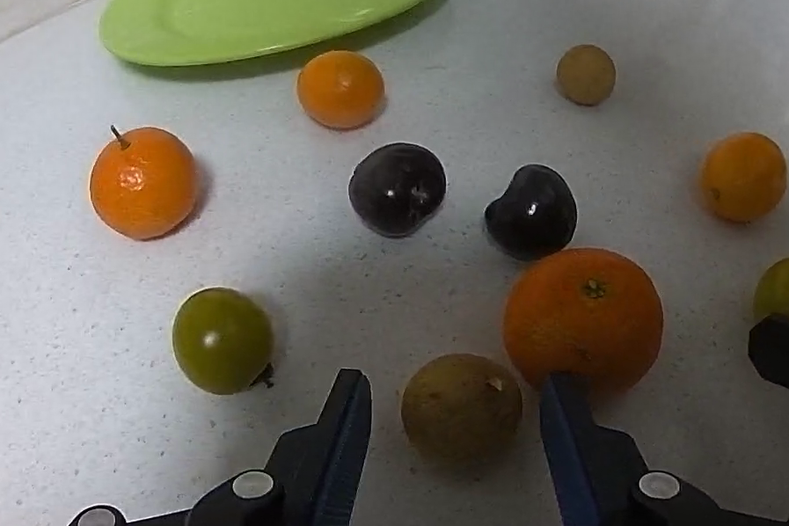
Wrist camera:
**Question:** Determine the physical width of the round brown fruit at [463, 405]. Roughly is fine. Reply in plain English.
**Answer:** Around 3 centimeters, I'd say.

